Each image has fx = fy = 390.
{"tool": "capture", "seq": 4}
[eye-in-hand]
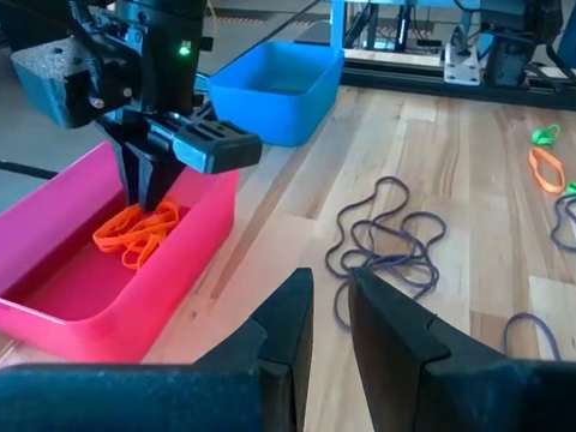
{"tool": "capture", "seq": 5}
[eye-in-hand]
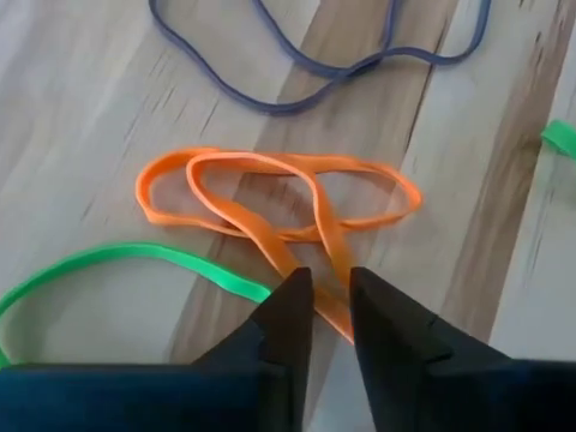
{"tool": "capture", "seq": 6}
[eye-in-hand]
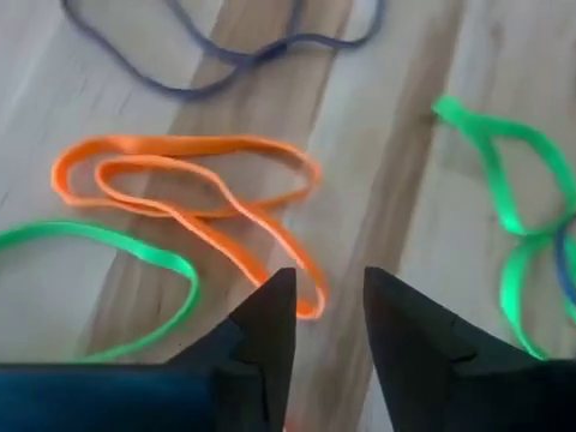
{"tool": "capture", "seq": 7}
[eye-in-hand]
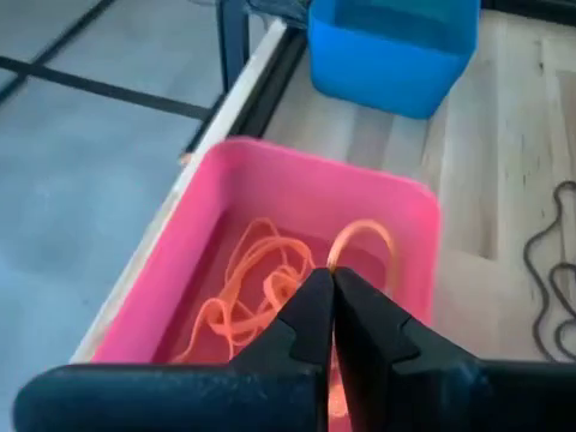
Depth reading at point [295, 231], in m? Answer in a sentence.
The camera is 0.256 m from point [295, 231].
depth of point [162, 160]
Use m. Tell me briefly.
Looks like 1.401 m.
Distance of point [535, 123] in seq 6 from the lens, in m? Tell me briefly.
0.155 m.
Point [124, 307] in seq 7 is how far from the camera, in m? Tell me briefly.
0.164 m from the camera.
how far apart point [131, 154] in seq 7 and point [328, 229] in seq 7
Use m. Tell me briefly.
Around 1.324 m, point to point.
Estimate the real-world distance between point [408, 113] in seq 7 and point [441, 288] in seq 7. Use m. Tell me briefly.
roughly 0.154 m
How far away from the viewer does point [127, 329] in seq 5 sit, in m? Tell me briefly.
Around 0.103 m.
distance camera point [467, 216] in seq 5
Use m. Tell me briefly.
Estimated at 0.121 m.
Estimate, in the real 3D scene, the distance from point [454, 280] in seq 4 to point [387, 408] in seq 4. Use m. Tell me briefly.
Around 0.249 m.
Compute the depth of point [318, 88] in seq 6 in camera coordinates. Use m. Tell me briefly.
0.139 m.
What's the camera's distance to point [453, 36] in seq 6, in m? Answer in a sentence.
I'd say 0.155 m.
